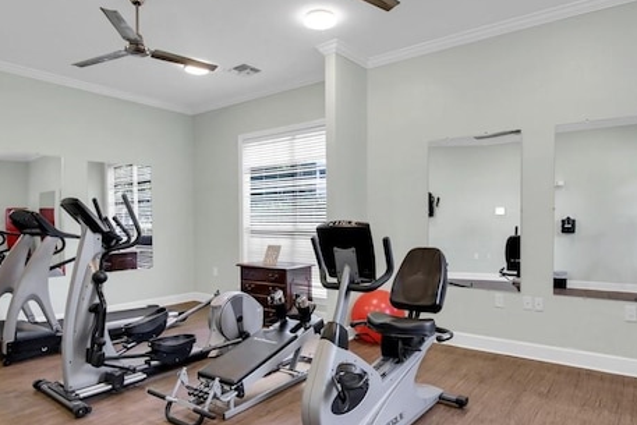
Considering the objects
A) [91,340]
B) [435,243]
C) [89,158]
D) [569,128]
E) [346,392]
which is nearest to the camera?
[346,392]

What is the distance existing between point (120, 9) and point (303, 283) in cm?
334

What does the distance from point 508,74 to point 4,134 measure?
538 centimetres

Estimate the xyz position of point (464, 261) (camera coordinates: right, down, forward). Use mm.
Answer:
(1458, 487, 4079)

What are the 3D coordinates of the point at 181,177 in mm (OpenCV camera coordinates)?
(-2138, -543, 6505)

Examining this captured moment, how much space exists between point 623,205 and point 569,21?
1633 millimetres

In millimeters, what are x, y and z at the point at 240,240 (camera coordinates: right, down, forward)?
(-1131, 408, 6003)

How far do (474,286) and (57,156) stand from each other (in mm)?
5049

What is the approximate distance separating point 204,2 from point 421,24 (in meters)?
1.94

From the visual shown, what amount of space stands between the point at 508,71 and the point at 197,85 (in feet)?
12.4

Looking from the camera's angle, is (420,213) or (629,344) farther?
(420,213)

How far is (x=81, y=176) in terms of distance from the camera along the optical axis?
534 cm

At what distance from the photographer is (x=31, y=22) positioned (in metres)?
3.74

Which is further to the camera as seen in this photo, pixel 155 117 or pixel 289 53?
pixel 155 117

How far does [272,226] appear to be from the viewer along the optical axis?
5734mm

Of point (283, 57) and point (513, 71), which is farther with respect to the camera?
point (283, 57)

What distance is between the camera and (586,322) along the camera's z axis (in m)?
3.42

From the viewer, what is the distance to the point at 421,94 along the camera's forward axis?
435 centimetres

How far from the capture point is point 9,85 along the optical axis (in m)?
4.74

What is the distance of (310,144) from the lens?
532 cm

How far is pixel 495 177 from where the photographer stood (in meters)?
3.93

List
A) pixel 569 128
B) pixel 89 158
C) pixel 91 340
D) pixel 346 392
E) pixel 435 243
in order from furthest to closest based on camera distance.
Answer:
pixel 89 158
pixel 435 243
pixel 569 128
pixel 91 340
pixel 346 392

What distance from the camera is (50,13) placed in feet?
11.7
